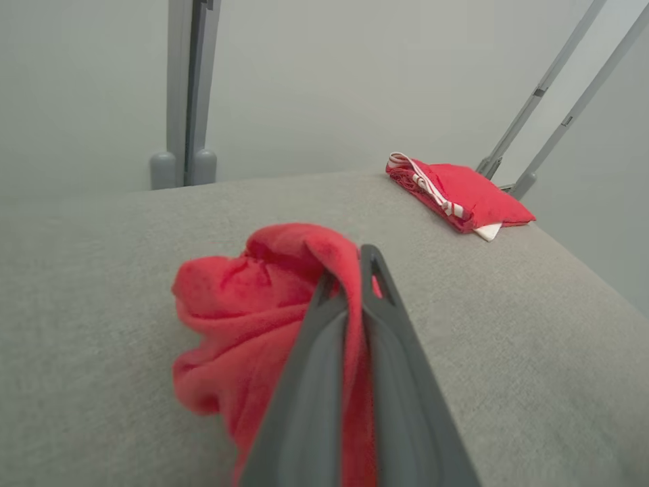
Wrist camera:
The distance from the camera to point [488, 222] comes out to 434 millimeters.
Along the camera's viewing axis, point [174, 19] is 466 millimeters out.
Point [113, 48] is at a depth of 453 millimeters.
Taking depth into account, point [434, 156] and point [548, 160] are 365 millimeters apart.
Point [548, 160] is at a depth of 959 millimeters.
Relative to the camera, point [265, 26] sits at a depth of 526 millimeters.
In this photo, of point [448, 242] and point [434, 156], the more distant one is point [434, 156].
